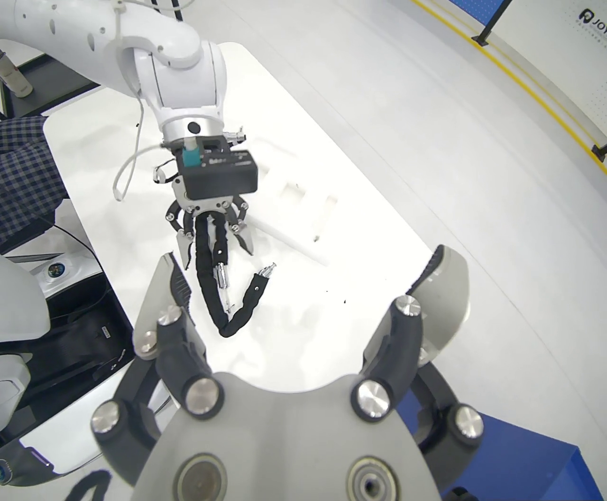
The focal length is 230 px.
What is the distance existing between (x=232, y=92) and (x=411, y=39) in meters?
2.146

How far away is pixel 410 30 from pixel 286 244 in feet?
8.358

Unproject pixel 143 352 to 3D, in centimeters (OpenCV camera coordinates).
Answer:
(-5.1, 3.8, 7.6)

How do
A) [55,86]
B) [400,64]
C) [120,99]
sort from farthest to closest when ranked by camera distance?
[400,64] > [55,86] > [120,99]

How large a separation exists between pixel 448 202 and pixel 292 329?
1.334 metres

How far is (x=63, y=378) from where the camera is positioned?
23.77 inches

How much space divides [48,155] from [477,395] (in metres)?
1.832

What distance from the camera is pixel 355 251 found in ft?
1.633

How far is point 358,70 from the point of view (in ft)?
5.222

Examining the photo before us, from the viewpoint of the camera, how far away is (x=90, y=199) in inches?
18.92

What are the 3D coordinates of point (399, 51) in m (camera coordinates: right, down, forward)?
(0.865, -1.553, 1.710)

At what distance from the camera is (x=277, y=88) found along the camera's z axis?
0.623 metres

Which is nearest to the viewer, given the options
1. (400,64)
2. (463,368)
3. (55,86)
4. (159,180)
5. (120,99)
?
(159,180)

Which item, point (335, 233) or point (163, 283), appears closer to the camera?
point (163, 283)

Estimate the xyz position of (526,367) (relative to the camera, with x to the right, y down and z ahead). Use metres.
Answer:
(1.185, 0.626, 1.020)

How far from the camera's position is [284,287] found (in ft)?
1.525

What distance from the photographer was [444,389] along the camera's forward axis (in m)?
0.073

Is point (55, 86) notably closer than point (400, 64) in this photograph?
Yes

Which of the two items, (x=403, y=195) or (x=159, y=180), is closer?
(x=159, y=180)

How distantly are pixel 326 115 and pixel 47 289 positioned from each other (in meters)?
1.567

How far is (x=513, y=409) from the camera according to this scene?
95.6cm

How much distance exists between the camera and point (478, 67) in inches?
68.88

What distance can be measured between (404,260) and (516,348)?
115.9 centimetres
